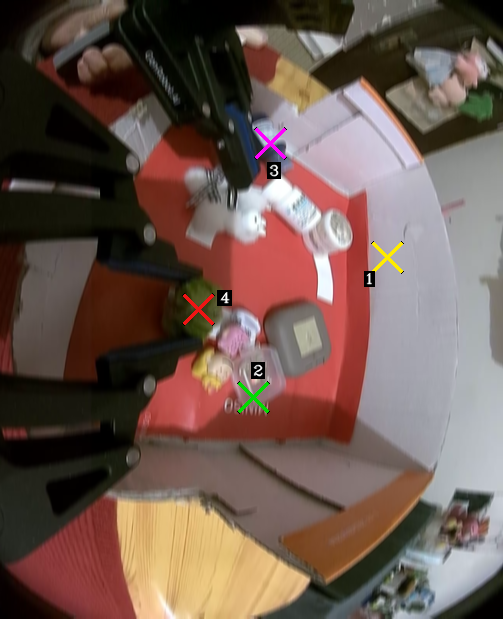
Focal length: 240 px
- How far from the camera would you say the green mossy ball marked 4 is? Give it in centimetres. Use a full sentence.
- From the lens, the green mossy ball marked 4 is about 11.0 cm away.
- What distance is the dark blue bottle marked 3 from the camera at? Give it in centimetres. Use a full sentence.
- In camera coordinates, the dark blue bottle marked 3 has a depth of 15.9 cm.
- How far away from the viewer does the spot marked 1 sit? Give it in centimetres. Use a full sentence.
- The distance from the camera to the spot marked 1 is 19.1 cm.
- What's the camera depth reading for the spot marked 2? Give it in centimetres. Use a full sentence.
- The spot marked 2 appears at a camera distance of 13.6 cm.
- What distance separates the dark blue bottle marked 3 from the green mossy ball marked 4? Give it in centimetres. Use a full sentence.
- The straight-line distance between the dark blue bottle marked 3 and the green mossy ball marked 4 is 14.8 cm.
